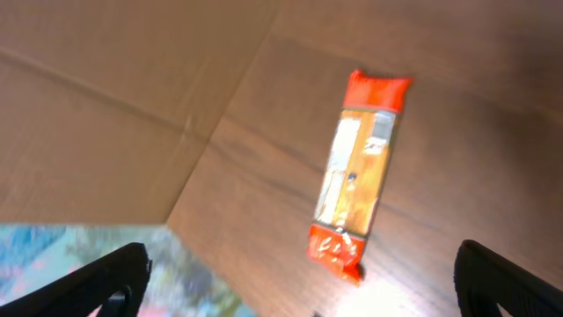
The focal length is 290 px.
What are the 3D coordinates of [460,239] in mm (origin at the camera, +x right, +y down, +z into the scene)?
(227, 104, 363)

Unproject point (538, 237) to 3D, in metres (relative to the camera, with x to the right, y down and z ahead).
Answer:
(0.297, 0.091, 0.330)

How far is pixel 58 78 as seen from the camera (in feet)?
1.160

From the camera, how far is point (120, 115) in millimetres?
433

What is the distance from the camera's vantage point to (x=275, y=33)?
56.3cm

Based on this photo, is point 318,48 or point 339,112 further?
point 318,48

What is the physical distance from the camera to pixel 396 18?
46.0cm

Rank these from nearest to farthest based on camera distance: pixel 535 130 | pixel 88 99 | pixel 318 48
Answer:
pixel 535 130 → pixel 88 99 → pixel 318 48

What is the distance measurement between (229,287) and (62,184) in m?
0.308

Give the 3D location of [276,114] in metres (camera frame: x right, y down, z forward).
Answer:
(-0.013, -0.080, 0.524)

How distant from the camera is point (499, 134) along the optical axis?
366 millimetres

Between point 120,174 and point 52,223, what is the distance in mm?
117

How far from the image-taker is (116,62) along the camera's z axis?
15.53 inches

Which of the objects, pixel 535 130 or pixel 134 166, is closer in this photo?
pixel 535 130

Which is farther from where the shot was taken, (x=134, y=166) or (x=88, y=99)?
(x=134, y=166)

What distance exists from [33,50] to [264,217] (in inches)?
14.92

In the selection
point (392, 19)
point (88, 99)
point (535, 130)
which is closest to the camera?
point (535, 130)

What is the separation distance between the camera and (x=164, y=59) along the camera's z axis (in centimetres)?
44.3

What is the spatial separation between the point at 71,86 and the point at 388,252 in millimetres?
479

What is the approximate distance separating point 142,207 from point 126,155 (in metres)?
0.123

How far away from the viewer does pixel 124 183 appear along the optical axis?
1.606ft

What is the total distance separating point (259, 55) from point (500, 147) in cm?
43.3

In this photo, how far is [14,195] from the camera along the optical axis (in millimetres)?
378
